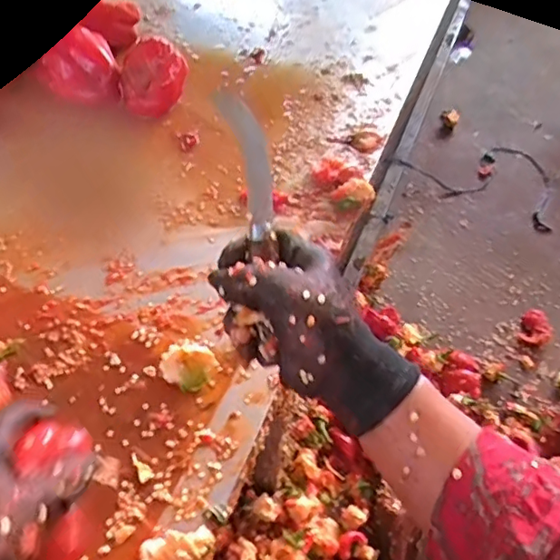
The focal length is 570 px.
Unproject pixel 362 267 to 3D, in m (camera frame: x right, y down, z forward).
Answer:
(0.152, -0.022, 1.050)

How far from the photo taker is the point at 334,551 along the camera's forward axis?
760mm

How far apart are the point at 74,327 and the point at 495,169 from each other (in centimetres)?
99.6

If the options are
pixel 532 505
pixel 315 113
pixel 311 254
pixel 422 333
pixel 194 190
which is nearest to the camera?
pixel 532 505

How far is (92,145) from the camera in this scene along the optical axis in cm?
68.9

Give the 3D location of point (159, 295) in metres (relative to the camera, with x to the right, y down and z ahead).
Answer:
(-0.118, 0.015, 0.560)

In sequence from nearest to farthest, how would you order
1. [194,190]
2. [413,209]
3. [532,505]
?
[532,505]
[194,190]
[413,209]

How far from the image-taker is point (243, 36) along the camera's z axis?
2.747 feet

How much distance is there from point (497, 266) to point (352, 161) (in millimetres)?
532

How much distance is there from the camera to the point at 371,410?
342 mm

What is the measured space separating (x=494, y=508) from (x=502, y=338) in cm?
76.4

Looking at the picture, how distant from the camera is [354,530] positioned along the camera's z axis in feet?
2.581

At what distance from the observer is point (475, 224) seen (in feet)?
3.815

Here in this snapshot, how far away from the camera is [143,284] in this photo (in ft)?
1.858

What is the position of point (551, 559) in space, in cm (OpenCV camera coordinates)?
(14.1, 14.5, 29.9)

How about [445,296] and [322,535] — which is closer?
[322,535]

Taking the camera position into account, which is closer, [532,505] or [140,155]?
[532,505]

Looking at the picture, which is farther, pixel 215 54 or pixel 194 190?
pixel 215 54

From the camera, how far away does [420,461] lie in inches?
13.06

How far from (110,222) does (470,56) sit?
1207 mm

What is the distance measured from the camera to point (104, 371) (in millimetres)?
504

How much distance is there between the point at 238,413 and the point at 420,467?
19.4cm

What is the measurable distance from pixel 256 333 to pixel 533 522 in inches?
7.38
